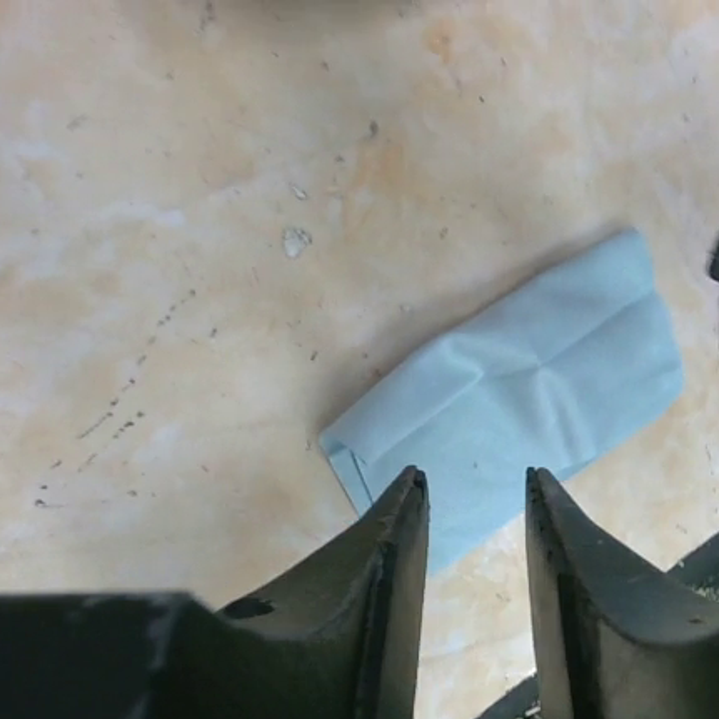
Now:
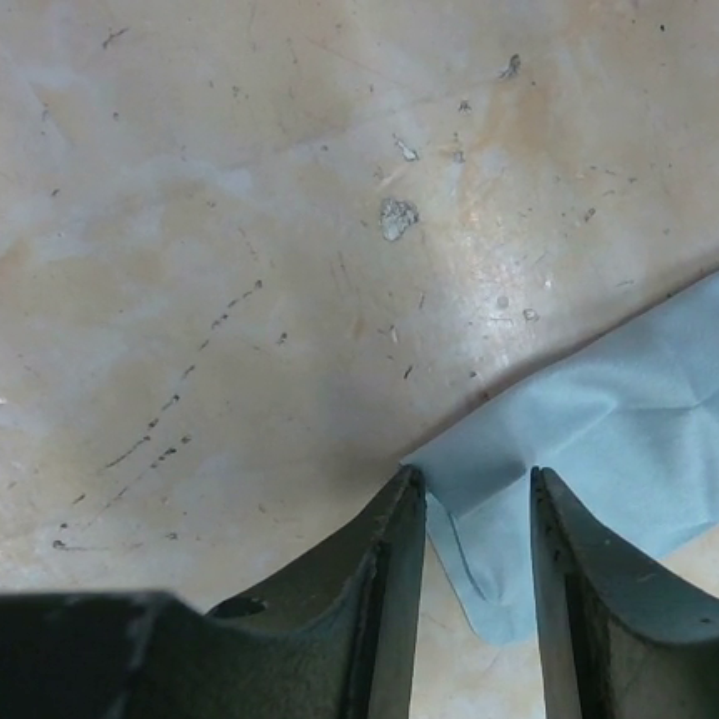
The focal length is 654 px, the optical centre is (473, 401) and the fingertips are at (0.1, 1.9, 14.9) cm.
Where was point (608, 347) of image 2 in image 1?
[470, 329]
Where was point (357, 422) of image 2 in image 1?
[277, 396]
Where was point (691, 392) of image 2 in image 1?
[536, 357]
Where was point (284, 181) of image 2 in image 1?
[207, 217]
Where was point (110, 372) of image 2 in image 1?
[80, 364]
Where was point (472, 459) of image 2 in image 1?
[375, 421]
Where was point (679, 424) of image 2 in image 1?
[531, 384]
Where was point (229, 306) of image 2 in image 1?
[170, 310]
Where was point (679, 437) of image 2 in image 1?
[534, 395]
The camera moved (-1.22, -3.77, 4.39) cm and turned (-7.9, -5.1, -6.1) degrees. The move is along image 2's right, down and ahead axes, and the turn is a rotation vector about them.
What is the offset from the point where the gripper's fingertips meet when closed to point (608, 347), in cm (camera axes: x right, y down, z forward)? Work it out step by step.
Match in image 1: (470, 329)
Lens distortion: small
Without the rotation = (470, 329) rotated by (7.9, 5.1, 6.1) degrees = (542, 239)
Disparity in y = 239 - 347 = -108 px
Pixels from centre = 239 - 401 = -162 px
Depth = (focal length * move down - pixels from centre * move ahead) / disparity = (654 * (-3.77) - (-162) * 4.39) / (-108) = (-2465.58 - (-711.18)) / (-108) = -1754.4 / (-108) = 16.2 cm
Right of the camera = (x - centre x) * depth / focal length = (608 - 473) * 16.2 / 654 = 3.3 cm
Down from the camera = (y - centre y) * depth / focal length = (347 - 401) * 16.2 / 654 = -1.3 cm
From the fingertips = (right, down, depth) - fingertips = (3.3, -1.3, 16.2) - (0.1, 1.9, 14.9) = (3.2, -3.2, 1.3) cm
Would closing now pinch that exact spot? no
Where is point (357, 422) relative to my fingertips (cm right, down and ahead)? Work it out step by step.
Match in image 1: (277, 396)
Lens distortion: small
Without the rotation = (277, 396) rotated by (7.9, 5.1, 6.1) degrees = (343, 289)
Disparity in y = 289 - 422 = -133 px
Pixels from centre = 289 - 401 = -112 px
Depth = (focal length * move down - pixels from centre * move ahead) / disparity = (654 * (-3.77) - (-112) * 4.39) / (-133) = (-2465.58 - (-491.68)) / (-133) = -1973.9 / (-133) = 14.8 cm
Right of the camera = (x - centre x) * depth / focal length = (357 - 473) * 14.8 / 654 = -2.6 cm
Down from the camera = (y - centre y) * depth / focal length = (422 - 401) * 14.8 / 654 = 0.5 cm
From the fingertips = (right, down, depth) - fingertips = (-2.6, 0.5, 14.8) - (0.1, 1.9, 14.9) = (-2.7, -1.4, -0.1) cm
Would closing now pinch that exact spot? maybe
